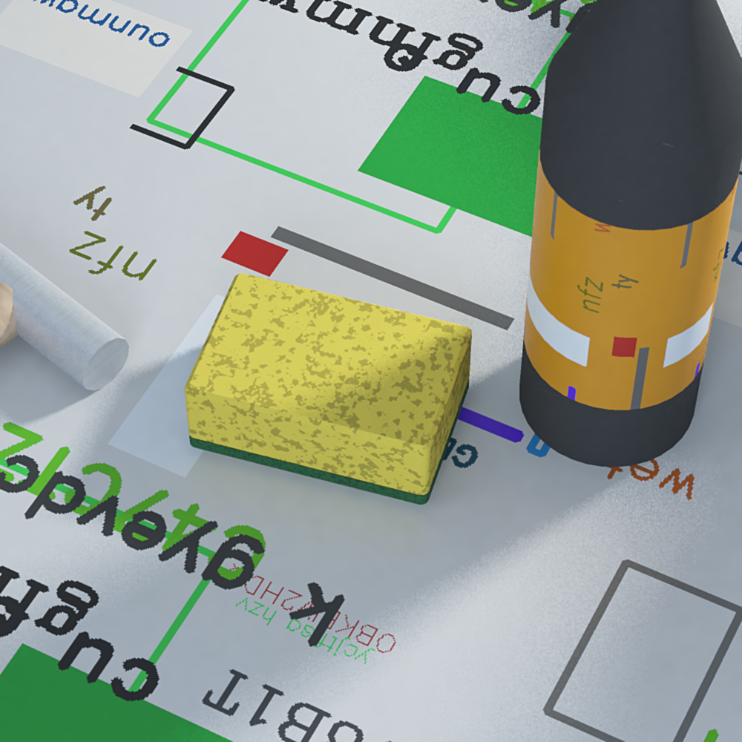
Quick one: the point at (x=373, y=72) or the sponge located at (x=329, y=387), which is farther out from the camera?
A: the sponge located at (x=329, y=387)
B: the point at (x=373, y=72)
B
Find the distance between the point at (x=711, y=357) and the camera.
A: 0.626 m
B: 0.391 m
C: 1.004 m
C
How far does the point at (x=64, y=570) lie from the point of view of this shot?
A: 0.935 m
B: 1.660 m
A
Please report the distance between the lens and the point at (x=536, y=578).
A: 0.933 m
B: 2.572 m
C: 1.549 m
A
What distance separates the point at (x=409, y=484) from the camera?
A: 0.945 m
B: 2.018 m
A
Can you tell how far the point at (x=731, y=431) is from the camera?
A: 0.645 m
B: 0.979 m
B
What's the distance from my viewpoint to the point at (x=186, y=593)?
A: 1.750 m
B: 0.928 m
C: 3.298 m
B
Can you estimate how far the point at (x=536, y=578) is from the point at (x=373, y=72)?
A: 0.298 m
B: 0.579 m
A
